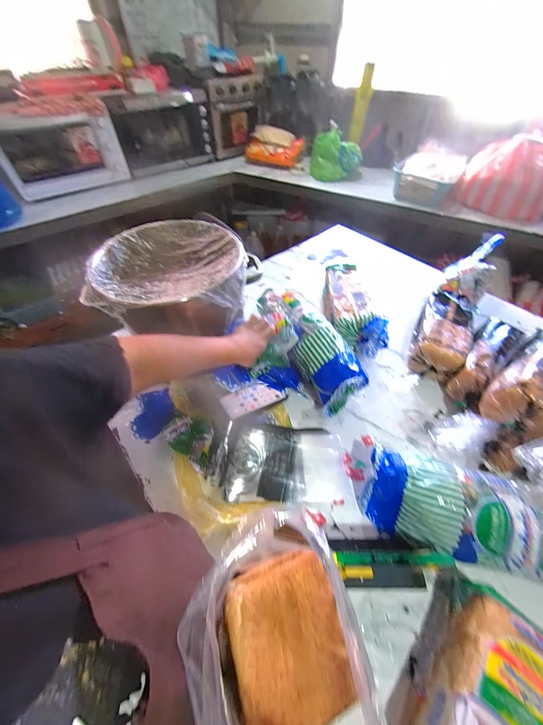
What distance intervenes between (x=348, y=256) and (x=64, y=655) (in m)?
1.268

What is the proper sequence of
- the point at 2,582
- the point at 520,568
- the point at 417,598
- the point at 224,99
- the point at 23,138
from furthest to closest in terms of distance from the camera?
the point at 224,99 > the point at 23,138 > the point at 417,598 > the point at 520,568 > the point at 2,582

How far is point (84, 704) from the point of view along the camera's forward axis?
146 mm

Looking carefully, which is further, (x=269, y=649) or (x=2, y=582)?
(x=269, y=649)

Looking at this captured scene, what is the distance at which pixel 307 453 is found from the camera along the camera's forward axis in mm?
575

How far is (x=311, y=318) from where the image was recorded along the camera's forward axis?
0.676 meters

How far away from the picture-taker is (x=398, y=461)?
1.565 ft

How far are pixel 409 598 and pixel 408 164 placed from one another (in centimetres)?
196.4

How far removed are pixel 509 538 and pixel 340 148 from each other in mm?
2049

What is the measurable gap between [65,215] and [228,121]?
140.9 cm

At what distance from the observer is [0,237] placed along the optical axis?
4.565ft

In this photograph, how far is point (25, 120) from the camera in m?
1.294

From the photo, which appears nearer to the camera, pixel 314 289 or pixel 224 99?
pixel 314 289

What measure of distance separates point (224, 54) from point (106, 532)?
2563 millimetres

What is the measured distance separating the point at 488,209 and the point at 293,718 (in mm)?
2019

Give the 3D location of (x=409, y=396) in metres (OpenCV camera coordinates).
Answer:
(0.357, 0.089, 0.681)

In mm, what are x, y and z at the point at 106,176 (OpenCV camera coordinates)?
(-1026, -1152, 1634)

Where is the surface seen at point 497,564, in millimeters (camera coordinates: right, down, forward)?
(345, 308, 402)

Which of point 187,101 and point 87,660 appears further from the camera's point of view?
point 187,101

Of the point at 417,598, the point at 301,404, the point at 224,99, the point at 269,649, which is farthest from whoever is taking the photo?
the point at 224,99

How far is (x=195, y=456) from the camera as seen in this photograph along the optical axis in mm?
564

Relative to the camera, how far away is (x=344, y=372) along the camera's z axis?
0.553m

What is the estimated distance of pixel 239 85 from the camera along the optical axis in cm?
184.9
